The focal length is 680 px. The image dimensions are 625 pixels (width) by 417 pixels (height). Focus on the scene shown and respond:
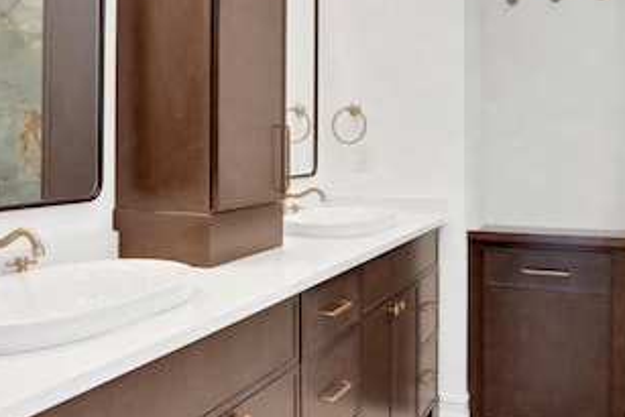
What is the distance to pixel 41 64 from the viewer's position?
1.69 m

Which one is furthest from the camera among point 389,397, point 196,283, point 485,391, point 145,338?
point 485,391

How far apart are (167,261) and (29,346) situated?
2.18 ft

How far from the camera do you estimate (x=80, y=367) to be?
1.03 meters

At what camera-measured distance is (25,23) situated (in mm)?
1631

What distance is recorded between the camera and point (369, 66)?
295 cm

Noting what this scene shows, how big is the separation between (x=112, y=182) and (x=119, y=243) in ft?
0.55

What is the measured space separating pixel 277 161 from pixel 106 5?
2.17ft

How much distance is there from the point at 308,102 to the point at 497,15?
104cm

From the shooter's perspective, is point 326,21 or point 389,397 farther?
point 326,21

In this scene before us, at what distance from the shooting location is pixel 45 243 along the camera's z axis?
1.70 m

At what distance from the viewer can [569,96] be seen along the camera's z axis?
3.04 m

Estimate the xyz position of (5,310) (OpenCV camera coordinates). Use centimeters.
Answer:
(-61, 20, 141)

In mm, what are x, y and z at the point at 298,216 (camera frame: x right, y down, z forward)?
(-50, 25, 2603)

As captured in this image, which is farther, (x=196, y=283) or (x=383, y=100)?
(x=383, y=100)

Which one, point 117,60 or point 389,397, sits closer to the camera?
point 117,60

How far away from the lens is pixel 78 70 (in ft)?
5.78

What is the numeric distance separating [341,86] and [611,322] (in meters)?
1.49

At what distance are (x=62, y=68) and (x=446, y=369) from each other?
1990 mm

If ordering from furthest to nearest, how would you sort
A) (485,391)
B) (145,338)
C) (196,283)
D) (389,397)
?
1. (485,391)
2. (389,397)
3. (196,283)
4. (145,338)

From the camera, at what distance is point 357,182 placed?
3024 mm

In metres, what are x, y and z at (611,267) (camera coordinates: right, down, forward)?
(1.18, 0.23, 2.64)

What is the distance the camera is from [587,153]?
3032mm
